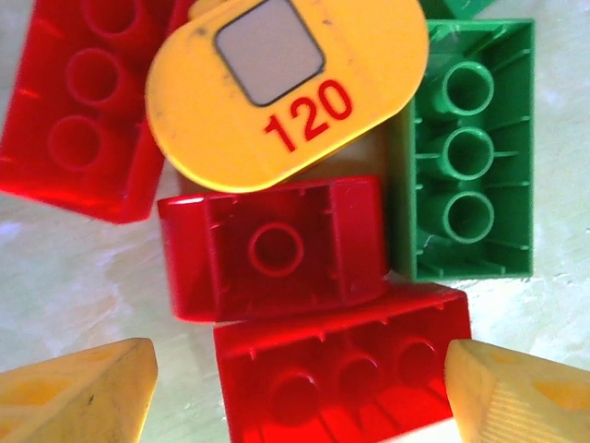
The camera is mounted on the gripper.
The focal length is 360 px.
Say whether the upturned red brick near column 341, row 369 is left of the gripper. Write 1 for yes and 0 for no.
0
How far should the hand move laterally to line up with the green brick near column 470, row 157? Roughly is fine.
Close to 2 in right.
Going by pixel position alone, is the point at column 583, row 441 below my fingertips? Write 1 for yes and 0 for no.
1.
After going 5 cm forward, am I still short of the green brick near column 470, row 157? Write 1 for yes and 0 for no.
0
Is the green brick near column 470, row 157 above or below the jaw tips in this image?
The green brick near column 470, row 157 appears above the jaw tips in the image.
